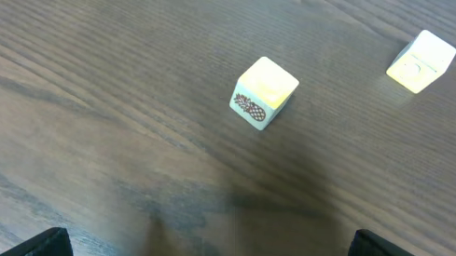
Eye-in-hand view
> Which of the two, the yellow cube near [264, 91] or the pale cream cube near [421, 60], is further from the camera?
the pale cream cube
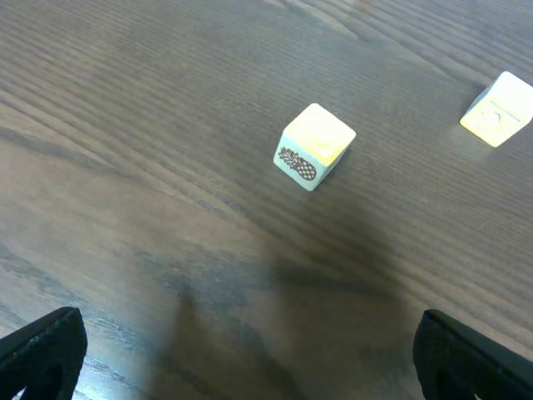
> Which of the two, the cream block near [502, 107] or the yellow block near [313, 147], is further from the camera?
the cream block
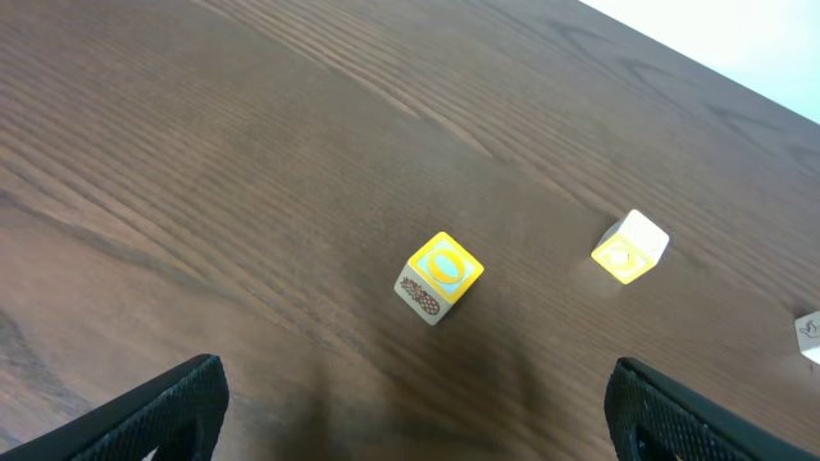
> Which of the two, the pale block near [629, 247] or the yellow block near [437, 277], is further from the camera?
the pale block
